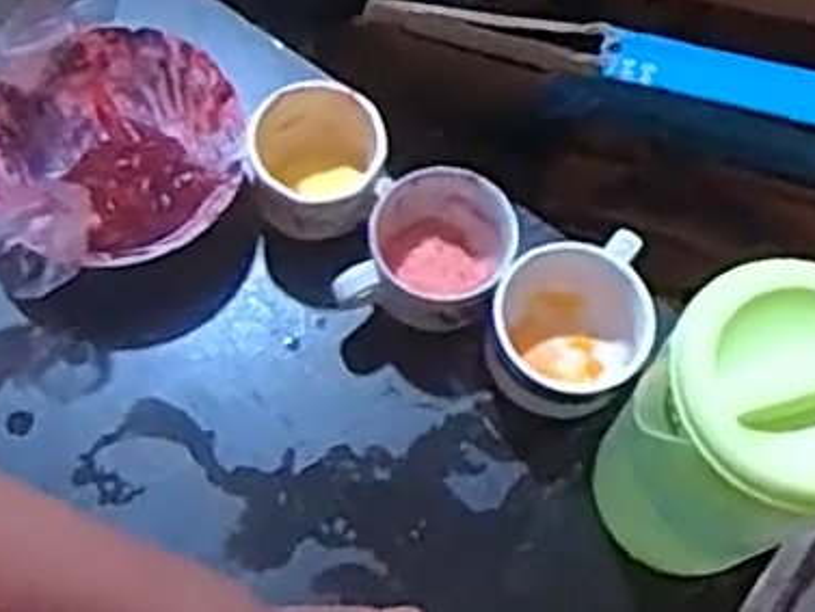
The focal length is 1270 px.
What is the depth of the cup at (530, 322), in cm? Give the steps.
Edge pixels: (570, 240), (570, 419)
Actual span ≈ 10.2 cm
Apparent span = 419 - 240 = 179 px
Distance = focal length · actual span / apparent span = 1270 · 10.2 / 179 = 72.4 cm
